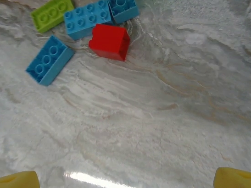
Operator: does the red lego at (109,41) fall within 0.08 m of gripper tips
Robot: No.
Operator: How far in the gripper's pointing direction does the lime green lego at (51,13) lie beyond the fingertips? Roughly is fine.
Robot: 0.23 m.
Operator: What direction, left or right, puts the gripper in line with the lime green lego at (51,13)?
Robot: Left.
